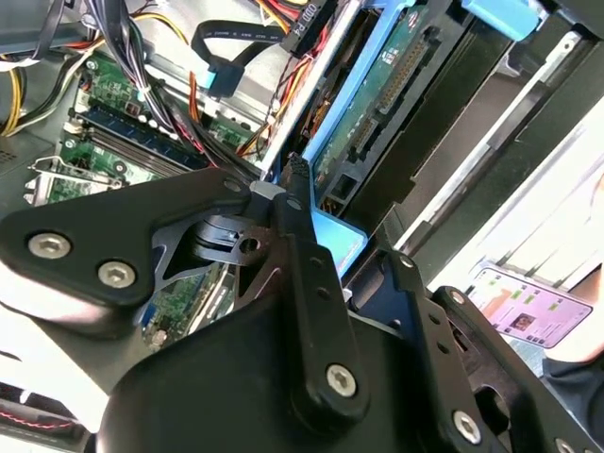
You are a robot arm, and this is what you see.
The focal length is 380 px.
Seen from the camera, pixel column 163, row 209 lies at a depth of 8.6 centimeters.
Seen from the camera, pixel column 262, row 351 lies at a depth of 6.9 centimeters.
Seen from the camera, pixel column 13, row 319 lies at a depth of 6.2 centimeters.
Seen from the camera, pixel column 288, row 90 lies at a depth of 23.9 centimeters.
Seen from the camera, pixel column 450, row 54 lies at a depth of 13.1 centimeters.
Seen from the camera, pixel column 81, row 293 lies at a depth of 6.1 centimeters.
